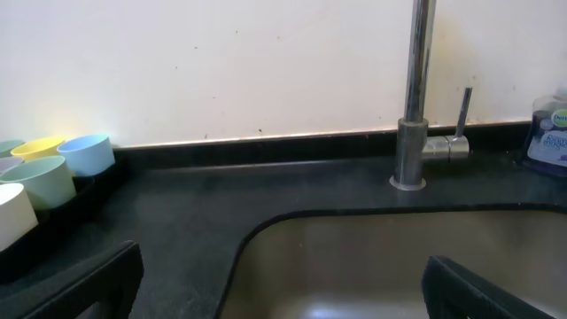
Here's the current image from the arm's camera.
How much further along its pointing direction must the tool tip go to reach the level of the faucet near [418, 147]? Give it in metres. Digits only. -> 0.276
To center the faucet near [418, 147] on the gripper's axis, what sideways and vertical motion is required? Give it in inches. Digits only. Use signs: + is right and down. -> (6.8, 3.4)
